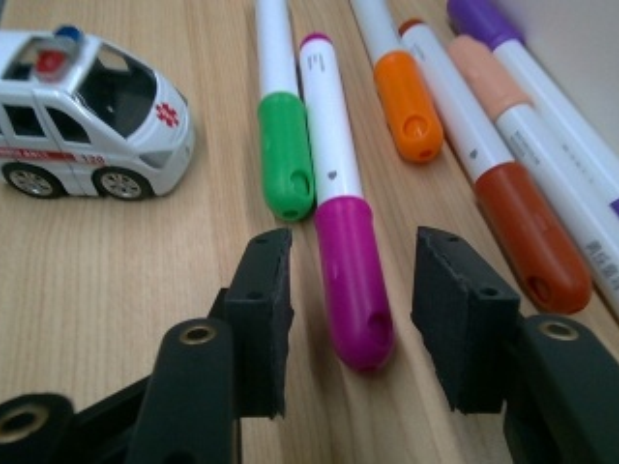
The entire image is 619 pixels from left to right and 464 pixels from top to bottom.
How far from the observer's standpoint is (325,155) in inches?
5.22

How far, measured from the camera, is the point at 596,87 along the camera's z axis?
141mm

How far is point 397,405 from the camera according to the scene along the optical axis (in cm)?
10.5

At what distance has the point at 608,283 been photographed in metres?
0.116

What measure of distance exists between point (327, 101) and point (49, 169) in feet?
0.296

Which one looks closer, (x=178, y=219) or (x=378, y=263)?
(x=378, y=263)

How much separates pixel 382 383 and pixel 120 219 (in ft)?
0.307

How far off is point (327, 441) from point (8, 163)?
4.71 inches

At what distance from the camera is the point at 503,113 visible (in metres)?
0.148

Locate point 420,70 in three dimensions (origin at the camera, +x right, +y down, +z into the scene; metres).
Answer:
(0.043, -0.063, 0.162)

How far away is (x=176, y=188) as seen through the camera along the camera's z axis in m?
0.142

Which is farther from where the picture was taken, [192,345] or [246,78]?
[246,78]

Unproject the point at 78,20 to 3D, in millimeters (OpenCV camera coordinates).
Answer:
(-107, -98, 195)

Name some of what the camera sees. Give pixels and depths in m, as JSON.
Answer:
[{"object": "green marker", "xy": [285, 161], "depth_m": 0.131}]

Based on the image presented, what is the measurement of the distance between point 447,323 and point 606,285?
2.82 inches

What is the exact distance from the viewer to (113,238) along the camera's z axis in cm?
13.1

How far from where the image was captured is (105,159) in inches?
4.86

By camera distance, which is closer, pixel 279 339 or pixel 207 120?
pixel 279 339
